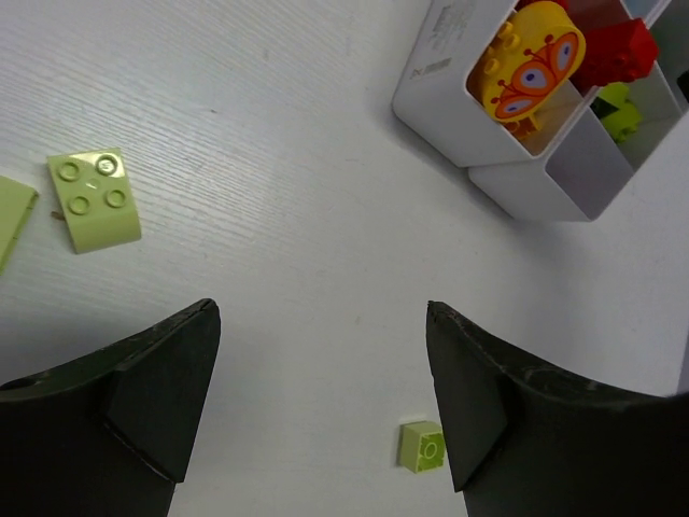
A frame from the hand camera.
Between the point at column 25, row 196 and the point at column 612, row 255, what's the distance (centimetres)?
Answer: 58.6 cm
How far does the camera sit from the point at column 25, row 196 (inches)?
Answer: 7.5 in
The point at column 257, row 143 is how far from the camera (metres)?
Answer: 0.265 m
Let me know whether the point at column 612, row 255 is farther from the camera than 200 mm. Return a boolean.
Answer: True
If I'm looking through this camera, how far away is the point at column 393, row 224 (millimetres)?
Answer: 328 mm
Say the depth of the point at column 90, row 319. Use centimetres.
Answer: 22.2 cm
